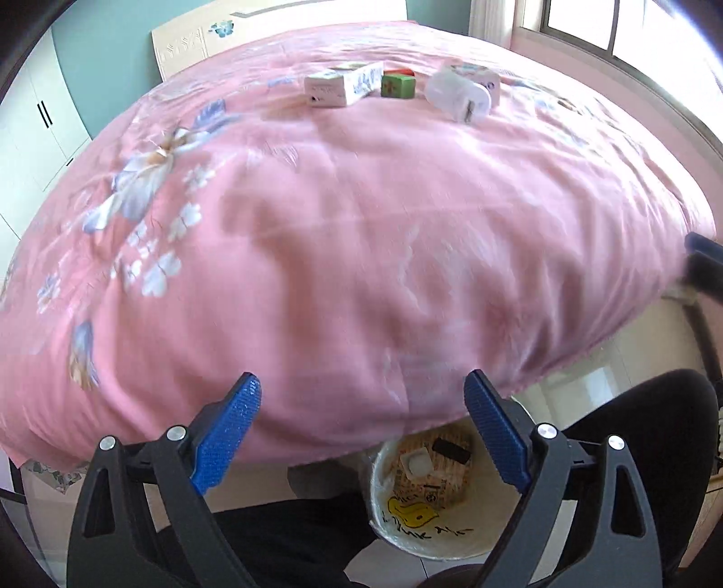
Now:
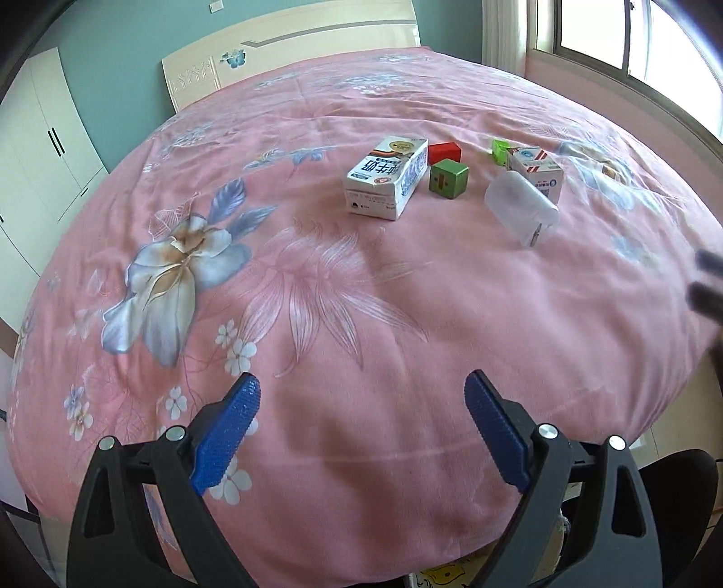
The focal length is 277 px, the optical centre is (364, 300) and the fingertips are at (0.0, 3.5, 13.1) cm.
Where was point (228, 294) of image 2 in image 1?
[199, 151]
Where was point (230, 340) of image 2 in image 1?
[195, 175]
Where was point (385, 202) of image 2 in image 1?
[336, 91]
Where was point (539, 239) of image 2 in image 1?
[474, 119]
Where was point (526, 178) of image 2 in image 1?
[461, 77]
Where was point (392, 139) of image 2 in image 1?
[352, 63]
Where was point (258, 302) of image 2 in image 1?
[223, 150]
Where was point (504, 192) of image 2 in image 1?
[440, 83]
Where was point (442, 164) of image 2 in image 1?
[391, 75]
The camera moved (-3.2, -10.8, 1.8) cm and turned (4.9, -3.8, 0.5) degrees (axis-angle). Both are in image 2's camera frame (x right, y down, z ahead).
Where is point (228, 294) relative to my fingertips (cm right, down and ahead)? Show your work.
Match in image 1: (199, 151)
Lens distortion: too large to triangulate
Depth ≈ 19.0 cm
Right of the camera ≈ -10.2 cm
Down from the camera ≈ -0.5 cm
From the fingertips = (right, down, depth) − fingertips = (-10.2, -0.5, 19.0) − (0.0, 3.5, 13.1) = (-10.2, -4.0, 5.9) cm
Between the fingers? no
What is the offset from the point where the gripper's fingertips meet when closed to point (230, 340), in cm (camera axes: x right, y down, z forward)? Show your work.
Match in image 1: (195, 175)
Lens distortion: too large to triangulate
Depth ≈ 16.9 cm
Right of the camera ≈ -9.0 cm
Down from the camera ≈ 2.7 cm
From the fingertips = (right, down, depth) − fingertips = (-9.0, 2.7, 16.9) − (0.0, 3.5, 13.1) = (-9.0, -0.8, 3.8) cm
Between the fingers? no
